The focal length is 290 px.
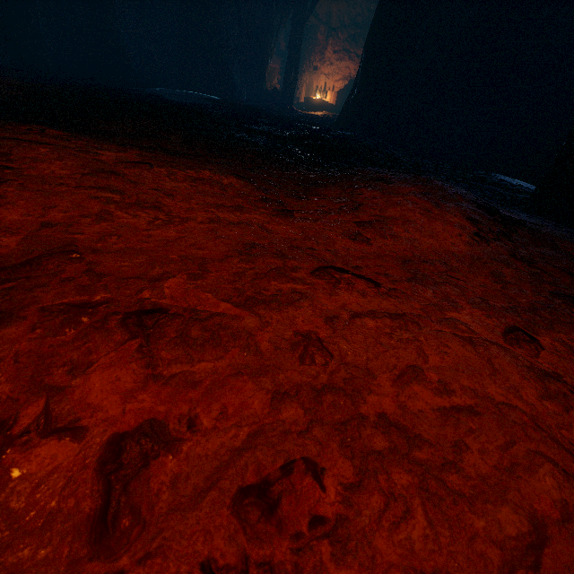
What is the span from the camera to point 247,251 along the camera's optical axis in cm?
127

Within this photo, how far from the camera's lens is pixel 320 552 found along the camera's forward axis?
1.57 feet

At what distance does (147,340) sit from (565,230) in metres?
3.43

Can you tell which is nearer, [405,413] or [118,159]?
[405,413]

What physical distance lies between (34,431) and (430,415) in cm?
84

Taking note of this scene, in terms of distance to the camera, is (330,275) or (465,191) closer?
(330,275)

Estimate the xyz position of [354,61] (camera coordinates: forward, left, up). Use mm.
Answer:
(14898, -3515, 11709)

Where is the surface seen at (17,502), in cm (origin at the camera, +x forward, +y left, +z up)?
(48, 45, -36)

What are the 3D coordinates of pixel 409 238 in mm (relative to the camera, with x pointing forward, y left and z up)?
(1748, -746, 298)

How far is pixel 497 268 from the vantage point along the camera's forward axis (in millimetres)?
1633

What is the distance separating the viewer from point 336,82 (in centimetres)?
1595

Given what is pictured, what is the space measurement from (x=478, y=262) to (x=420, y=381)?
1.22 meters

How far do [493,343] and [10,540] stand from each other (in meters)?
1.30

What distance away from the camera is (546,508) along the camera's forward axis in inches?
21.8

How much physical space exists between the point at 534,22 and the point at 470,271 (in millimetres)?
7142

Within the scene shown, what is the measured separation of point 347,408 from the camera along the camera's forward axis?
687 millimetres

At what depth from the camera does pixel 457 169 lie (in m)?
5.37

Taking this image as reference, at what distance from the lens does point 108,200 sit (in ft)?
4.59

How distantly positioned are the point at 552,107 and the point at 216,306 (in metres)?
7.67

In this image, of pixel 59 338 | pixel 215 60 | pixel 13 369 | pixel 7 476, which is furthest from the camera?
pixel 215 60

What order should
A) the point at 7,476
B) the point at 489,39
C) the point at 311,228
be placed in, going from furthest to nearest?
the point at 489,39, the point at 311,228, the point at 7,476

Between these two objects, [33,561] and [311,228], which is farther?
[311,228]

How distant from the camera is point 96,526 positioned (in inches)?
18.6
